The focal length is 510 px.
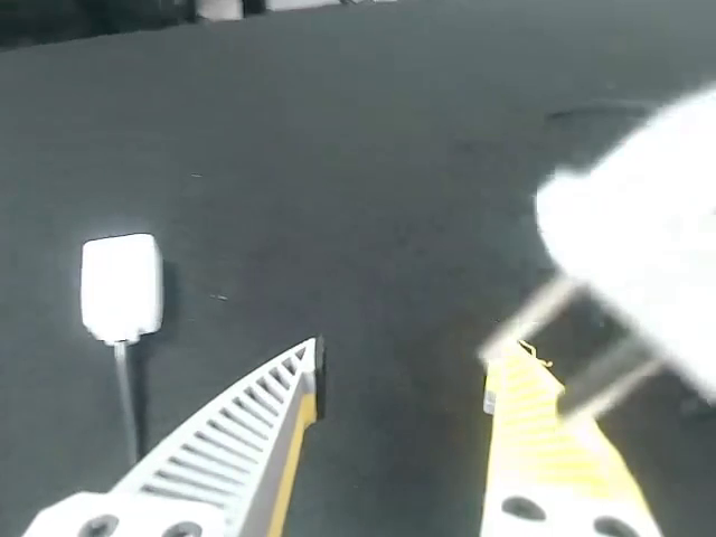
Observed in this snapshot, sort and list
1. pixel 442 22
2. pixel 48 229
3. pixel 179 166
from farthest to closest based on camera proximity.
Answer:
pixel 442 22, pixel 179 166, pixel 48 229

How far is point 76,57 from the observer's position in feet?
1.211

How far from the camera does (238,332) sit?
249 mm

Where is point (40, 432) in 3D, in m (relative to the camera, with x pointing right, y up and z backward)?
(-0.129, -0.072, -0.216)

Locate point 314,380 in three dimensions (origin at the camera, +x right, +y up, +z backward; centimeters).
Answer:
(-0.7, -2.7, -11.3)

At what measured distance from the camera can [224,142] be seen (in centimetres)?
32.8

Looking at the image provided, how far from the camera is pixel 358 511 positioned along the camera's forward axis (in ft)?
0.677

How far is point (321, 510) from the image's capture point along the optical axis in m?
0.206

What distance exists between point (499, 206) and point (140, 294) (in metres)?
0.209

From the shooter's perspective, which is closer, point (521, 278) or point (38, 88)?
point (521, 278)

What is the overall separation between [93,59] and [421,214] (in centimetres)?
26.5

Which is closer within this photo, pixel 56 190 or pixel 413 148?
pixel 56 190

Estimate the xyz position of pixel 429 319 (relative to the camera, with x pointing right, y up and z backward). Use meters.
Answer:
(0.043, -0.030, -0.261)

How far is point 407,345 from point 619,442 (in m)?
0.103

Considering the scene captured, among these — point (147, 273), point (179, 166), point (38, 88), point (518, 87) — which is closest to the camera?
point (147, 273)

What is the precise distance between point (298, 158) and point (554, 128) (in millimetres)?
182

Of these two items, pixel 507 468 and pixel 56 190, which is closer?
pixel 507 468

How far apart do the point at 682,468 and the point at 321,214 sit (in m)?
0.215

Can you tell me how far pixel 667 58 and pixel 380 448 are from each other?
1.334 ft

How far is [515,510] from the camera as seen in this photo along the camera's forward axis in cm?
7.6

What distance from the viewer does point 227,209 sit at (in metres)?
0.295

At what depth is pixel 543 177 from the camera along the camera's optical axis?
328 mm

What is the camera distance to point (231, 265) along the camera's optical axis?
0.893ft
